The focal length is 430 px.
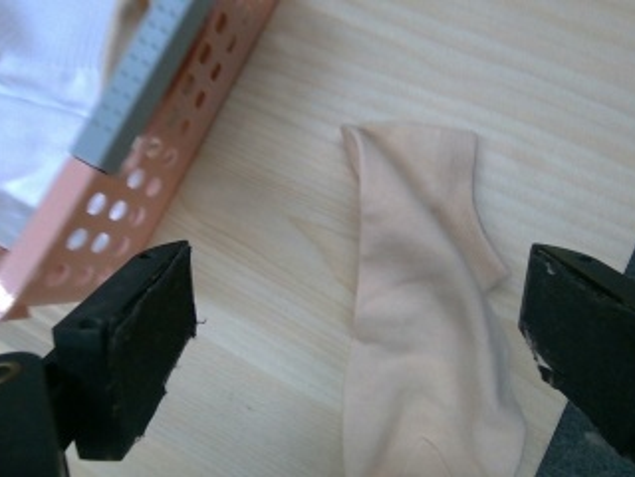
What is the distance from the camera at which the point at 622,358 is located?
0.067 metres

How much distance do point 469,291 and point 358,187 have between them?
69 mm

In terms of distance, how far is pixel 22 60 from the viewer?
0.204 metres

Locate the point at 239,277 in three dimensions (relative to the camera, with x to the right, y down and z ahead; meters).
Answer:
(-0.037, 0.019, 0.207)

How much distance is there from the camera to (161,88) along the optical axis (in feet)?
0.466

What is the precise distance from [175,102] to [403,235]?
114 mm

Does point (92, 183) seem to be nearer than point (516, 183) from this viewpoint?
Yes

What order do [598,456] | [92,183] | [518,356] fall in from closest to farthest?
[92,183]
[518,356]
[598,456]

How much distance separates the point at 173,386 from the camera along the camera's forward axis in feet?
0.670

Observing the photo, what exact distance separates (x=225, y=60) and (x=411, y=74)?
0.292 ft

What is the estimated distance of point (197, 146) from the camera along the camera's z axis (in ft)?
0.698

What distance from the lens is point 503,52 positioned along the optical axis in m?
0.205

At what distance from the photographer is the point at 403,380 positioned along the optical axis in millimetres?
192

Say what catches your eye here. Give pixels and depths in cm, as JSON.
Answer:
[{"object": "white sock", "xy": [18, 90], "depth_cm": 20.9}, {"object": "beige sock", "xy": [425, 328], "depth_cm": 19.4}]

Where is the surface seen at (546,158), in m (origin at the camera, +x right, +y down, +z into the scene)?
(0.105, -0.037, 0.197)

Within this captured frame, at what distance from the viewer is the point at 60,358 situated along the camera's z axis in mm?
63

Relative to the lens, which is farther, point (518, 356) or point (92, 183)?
point (518, 356)

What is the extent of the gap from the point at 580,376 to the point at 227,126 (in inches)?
7.34
